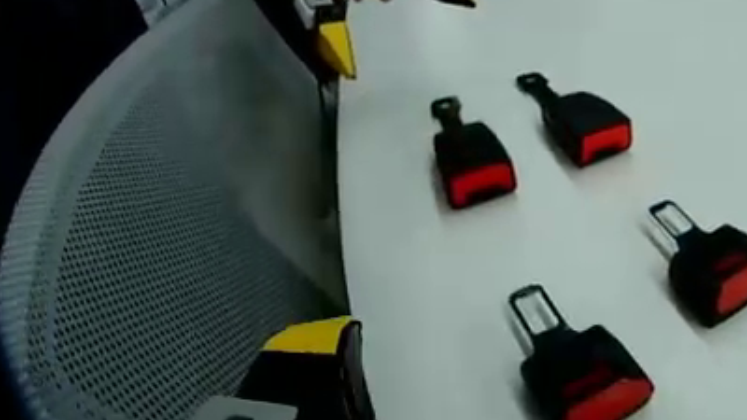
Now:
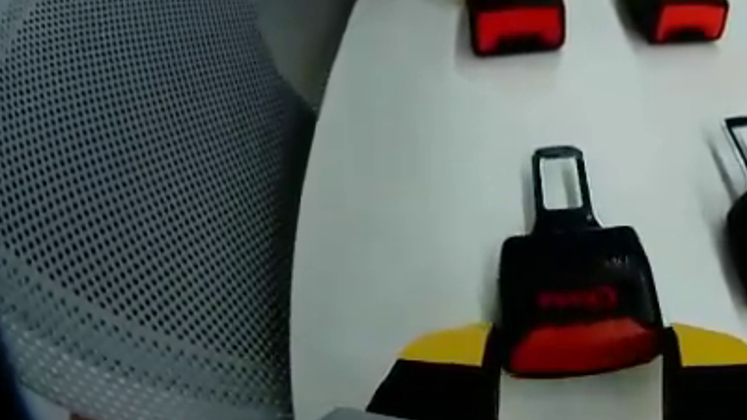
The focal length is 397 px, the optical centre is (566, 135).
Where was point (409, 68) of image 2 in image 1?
[405, 229]
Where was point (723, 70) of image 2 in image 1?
[639, 169]
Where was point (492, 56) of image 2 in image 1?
[466, 207]
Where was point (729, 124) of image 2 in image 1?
[652, 210]
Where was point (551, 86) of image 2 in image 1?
[517, 220]
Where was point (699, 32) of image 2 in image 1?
[614, 147]
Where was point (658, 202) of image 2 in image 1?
[617, 280]
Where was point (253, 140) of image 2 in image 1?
[296, 308]
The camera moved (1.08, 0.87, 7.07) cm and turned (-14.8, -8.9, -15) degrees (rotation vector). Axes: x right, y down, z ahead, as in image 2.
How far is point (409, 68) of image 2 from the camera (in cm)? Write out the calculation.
In image 1: (405, 229)
Lens distortion: too large to triangulate
Depth: about 20.5 cm
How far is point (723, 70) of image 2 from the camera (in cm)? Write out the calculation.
In image 1: (639, 169)
Lens distortion: too large to triangulate
Depth: about 21.9 cm
